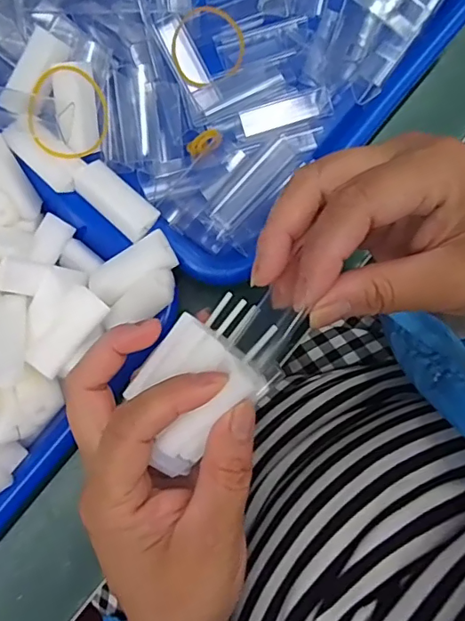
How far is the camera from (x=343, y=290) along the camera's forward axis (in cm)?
20.6

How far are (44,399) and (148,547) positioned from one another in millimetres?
85

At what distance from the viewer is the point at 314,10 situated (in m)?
0.304

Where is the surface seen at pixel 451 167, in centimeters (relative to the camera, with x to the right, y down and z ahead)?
(7.6, -5.1, 19.0)

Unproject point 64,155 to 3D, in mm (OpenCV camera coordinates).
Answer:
(-87, -81, 254)

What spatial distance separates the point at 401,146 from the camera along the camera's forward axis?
207 millimetres

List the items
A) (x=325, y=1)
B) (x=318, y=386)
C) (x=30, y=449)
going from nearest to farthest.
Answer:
(x=30, y=449), (x=325, y=1), (x=318, y=386)

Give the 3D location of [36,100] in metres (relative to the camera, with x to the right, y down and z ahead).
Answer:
(-0.101, -0.110, 0.251)

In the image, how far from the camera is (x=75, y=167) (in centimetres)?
25.5

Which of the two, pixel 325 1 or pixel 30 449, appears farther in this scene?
pixel 325 1

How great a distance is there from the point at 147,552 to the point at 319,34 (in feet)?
0.955

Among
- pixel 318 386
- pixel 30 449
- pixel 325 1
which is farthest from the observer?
pixel 318 386

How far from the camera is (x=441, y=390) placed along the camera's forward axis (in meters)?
0.303

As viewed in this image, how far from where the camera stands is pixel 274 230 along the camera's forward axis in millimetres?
206

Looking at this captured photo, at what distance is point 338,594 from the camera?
26.3cm

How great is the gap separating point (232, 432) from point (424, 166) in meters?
0.120

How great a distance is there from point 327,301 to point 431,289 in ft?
0.124

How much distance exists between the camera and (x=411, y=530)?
0.268 metres

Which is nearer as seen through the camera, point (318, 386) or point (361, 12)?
point (361, 12)

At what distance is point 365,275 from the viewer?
0.674ft

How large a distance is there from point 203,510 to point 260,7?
0.276m

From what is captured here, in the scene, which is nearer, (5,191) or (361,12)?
(5,191)

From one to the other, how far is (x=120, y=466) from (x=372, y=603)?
14.6 cm
